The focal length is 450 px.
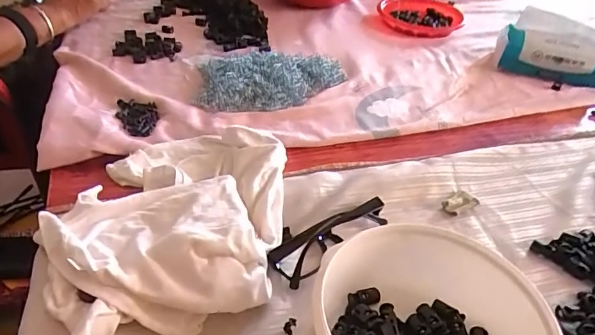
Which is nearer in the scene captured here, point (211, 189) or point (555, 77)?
point (211, 189)

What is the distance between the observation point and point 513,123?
64.0 cm

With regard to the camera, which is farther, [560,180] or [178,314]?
[560,180]

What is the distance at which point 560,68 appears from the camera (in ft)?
2.36

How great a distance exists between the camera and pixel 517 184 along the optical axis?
21.09 inches

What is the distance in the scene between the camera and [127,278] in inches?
14.05

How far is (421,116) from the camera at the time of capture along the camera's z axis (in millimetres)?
630

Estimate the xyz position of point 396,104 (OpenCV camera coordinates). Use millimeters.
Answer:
(140, -91, 662)

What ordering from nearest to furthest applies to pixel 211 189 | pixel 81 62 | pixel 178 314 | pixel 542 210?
pixel 178 314 → pixel 211 189 → pixel 542 210 → pixel 81 62

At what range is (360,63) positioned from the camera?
0.76m

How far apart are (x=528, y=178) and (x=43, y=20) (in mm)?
719

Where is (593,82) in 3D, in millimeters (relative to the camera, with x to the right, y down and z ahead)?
(436, -125, 708)

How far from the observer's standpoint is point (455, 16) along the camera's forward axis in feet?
3.03

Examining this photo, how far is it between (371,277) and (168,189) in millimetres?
223

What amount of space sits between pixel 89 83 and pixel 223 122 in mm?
227

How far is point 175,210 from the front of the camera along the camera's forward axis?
42.8cm

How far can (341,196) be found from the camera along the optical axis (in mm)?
474

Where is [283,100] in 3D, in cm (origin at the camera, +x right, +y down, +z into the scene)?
(-2.2, -9.6, 64.7)

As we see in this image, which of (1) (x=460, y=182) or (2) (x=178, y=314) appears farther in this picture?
(1) (x=460, y=182)

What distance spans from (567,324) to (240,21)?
74.9 cm

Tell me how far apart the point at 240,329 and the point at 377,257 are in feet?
0.43

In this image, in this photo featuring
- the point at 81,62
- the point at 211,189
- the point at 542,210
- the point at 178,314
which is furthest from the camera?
the point at 81,62

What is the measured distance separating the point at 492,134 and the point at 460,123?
42 mm
